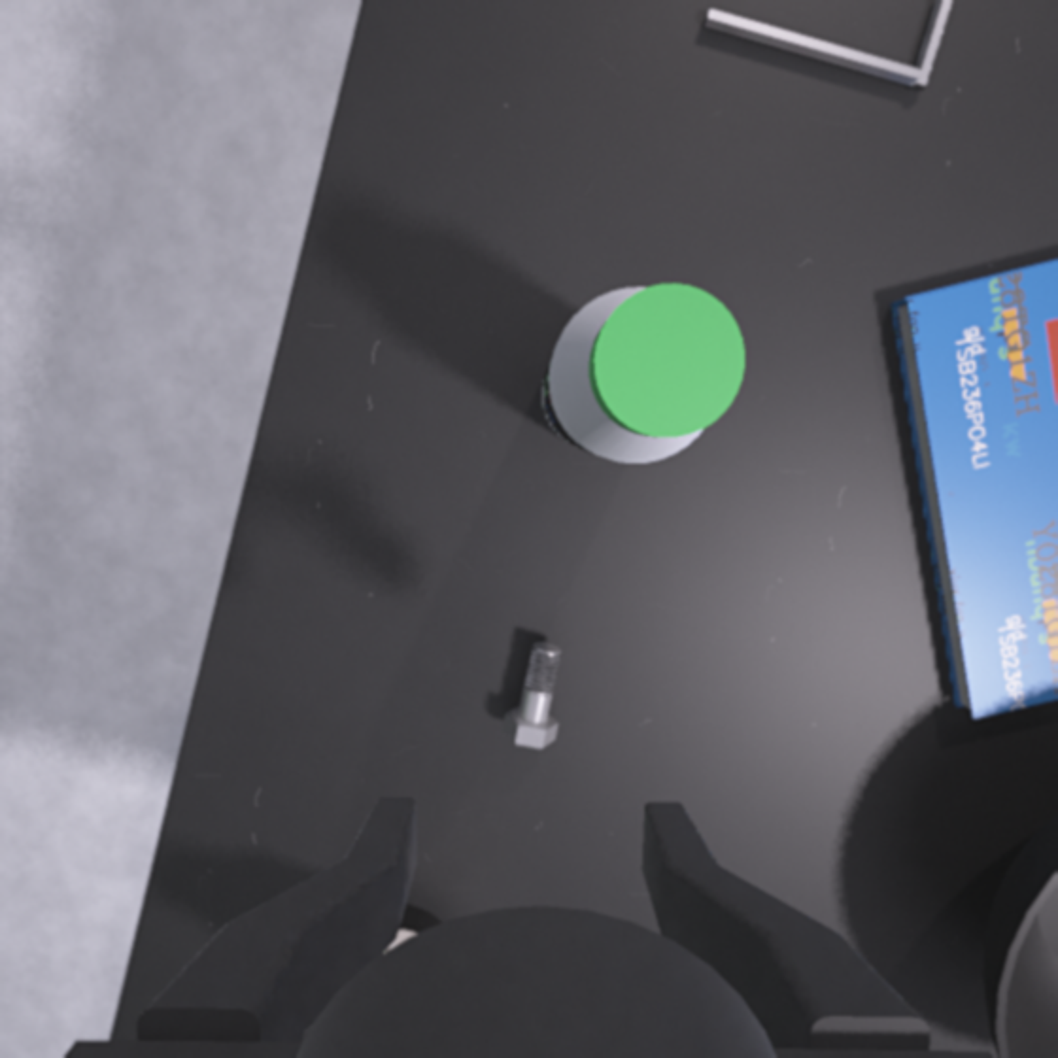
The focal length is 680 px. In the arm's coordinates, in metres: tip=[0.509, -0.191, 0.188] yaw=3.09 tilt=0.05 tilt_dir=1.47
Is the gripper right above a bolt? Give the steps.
Bolt: pixel (535, 701)
Where the gripper would land: (527, 669)
Offset right in the image ≈ 0.003 m
Offset up in the image ≈ -0.008 m
Image right, in the arm's axes = (cos(yaw), sin(yaw)) = (cos(3.09), sin(3.09)) = (-0.999, 0.052)
Image up, in the arm's axes = (-sin(yaw), cos(yaw)) = (-0.052, -0.999)
Move = offset right * image right + offset up * image up = 0.003 * (-0.999, 0.052) + (-0.008) * (-0.052, -0.999) = (-0.003, 0.008) m
New position = tip + move = (0.509, -0.191) + (-0.003, 0.008) = (0.506, -0.183) m
Distance to move = sqrt((-0.003)^2 + 0.008^2) = 0.009 m
Lined up (within 0.02 m)? 0.009 < 0.02, so yes
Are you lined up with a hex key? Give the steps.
Hex key: pixel (843, 53)
Where the gripper would land: (527, 669)
Offset right in the image ≈ 0.108 m
Offset up in the image ≈ 0.233 m
Image right, in the arm's axes = (cos(yaw), sin(yaw)) = (cos(3.09), sin(3.09)) = (-0.999, 0.052)
Image up, in the arm's axes = (-sin(yaw), cos(yaw)) = (-0.052, -0.999)
Move = offset right * image right + offset up * image up = 0.108 * (-0.999, 0.052) + 0.233 * (-0.052, -0.999) = (-0.120, -0.227) m
New position = tip + move = (0.509, -0.191) + (-0.120, -0.227) = (0.389, -0.418) m
Distance to move = sqrt((-0.120)^2 + (-0.227)^2) = 0.257 m
Lined up (within 0.02 m)? 0.257 >= 0.02, so no
